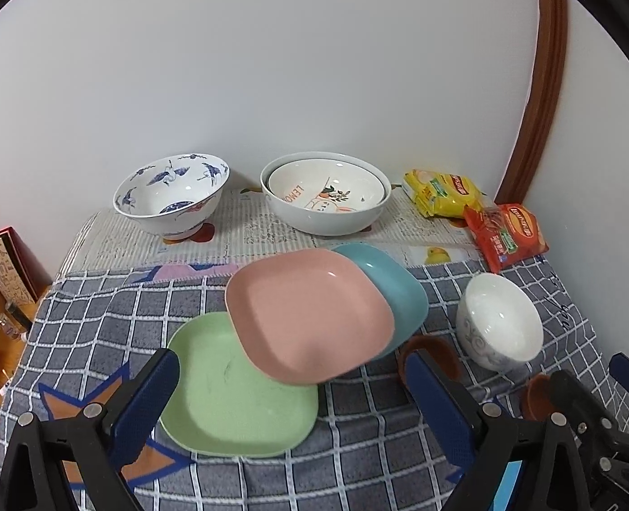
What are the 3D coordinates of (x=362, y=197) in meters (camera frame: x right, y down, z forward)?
(0.080, -0.097, 0.454)

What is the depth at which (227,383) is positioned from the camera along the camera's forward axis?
0.24 m

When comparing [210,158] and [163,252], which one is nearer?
[163,252]

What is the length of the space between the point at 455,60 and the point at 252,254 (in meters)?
0.53

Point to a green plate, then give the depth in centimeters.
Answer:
(230, 387), 23.6 centimeters

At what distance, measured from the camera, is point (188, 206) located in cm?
31.2

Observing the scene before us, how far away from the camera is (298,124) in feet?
1.47

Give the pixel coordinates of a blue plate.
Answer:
(401, 293)

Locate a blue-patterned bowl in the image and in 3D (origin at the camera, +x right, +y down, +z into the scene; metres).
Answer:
(171, 194), at (-0.244, -0.109, 0.427)

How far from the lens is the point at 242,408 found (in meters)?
0.22

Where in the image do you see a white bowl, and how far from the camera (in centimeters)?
(498, 320), 29.2 centimeters

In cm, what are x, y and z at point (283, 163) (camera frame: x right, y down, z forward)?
(-5.2, -15.8, 45.8)

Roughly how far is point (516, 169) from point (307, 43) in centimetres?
58.0

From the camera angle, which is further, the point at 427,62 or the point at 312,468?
the point at 427,62

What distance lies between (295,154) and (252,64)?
17.9 centimetres

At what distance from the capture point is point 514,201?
0.60m

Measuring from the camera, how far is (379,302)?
10.32 inches

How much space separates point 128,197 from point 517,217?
0.66 metres

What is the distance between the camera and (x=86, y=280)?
0.30 meters

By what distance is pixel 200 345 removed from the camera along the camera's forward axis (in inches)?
10.15

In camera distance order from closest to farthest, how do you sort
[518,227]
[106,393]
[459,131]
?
[106,393] < [518,227] < [459,131]

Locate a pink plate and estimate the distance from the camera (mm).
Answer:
[310, 315], 269 mm
